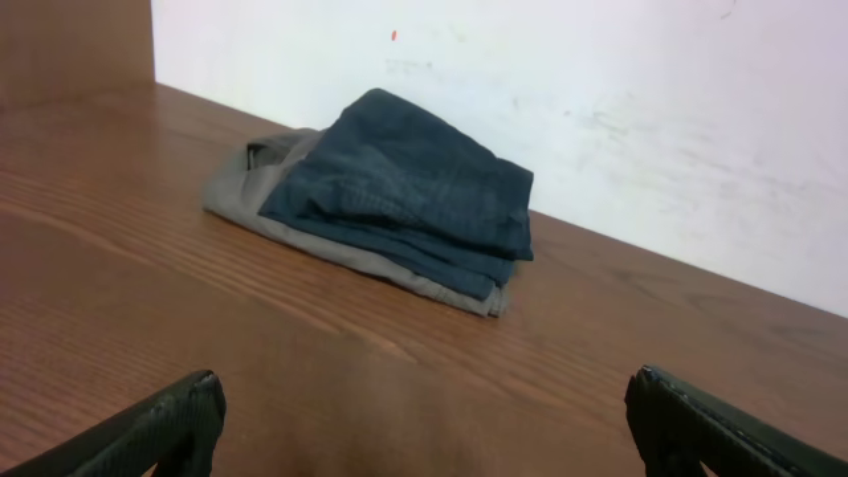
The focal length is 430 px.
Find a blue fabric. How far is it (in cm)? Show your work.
Pixel: (399, 190)
Edges: (314, 150), (529, 233)
Apparent size = √((529 − 314)² + (233 − 150)²) = 230 px
Physical size ≈ 22.7 cm
Distance = focal length × physical size / apparent size = 430 × 22.7 / 230 = 42.4 cm
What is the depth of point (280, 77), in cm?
59.4
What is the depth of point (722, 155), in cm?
52.1
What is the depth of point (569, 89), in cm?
52.3
